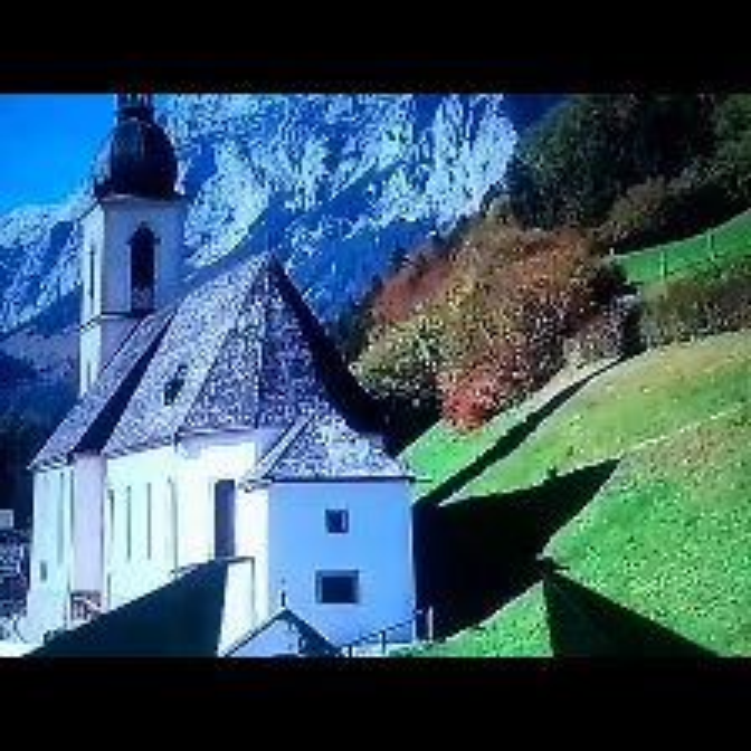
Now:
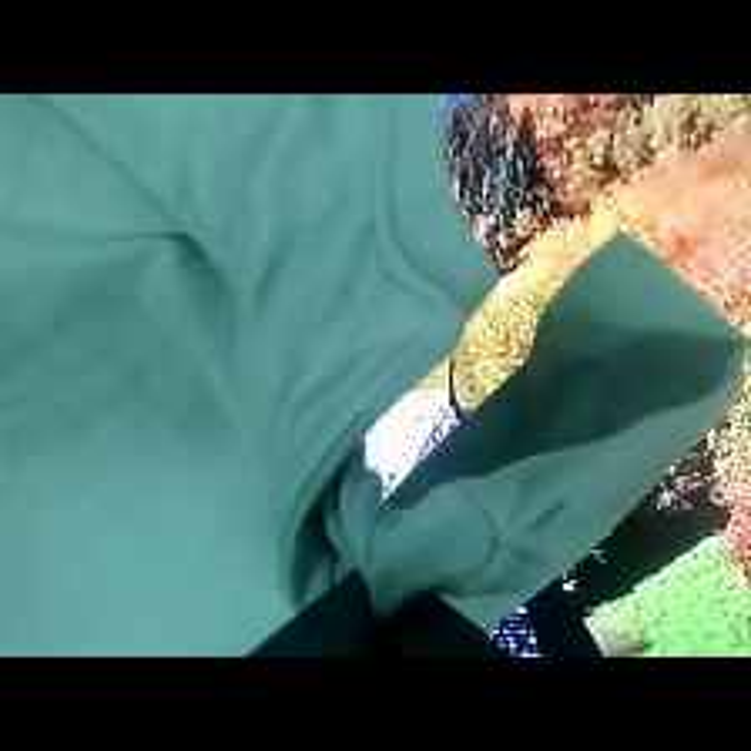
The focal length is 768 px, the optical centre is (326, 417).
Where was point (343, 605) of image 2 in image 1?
on the gripper
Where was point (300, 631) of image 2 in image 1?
on the gripper
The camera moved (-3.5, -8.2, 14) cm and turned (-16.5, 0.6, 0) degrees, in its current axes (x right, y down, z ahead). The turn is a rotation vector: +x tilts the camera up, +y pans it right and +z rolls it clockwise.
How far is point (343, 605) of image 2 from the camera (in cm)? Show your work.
Match in image 1: it moves with the camera, so can't triangulate
Depth by eye ≈ 13.6 cm
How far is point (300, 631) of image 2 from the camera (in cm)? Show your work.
Match in image 1: it moves with the camera, so can't triangulate
Depth by eye ≈ 12.2 cm
